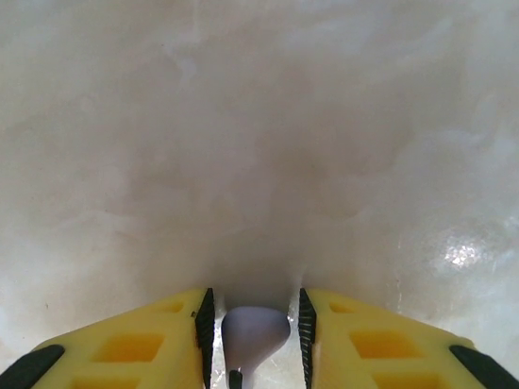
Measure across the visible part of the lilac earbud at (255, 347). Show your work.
Real size ~ 1.4 cm
Opposite edges: (224, 347), (279, 347)
Size in the image = 279 - 224 = 55 px
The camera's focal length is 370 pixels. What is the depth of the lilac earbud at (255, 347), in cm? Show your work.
Depth = focal length * real size / size in the image = 370 * 1.4 / 55 = 9.4 cm
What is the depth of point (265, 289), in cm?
9.3
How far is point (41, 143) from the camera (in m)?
0.087
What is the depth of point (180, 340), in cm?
6.5
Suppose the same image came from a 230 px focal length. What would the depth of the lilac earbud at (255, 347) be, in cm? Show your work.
Depth = focal length * real size / size in the image = 230 * 1.4 / 55 = 5.9 cm
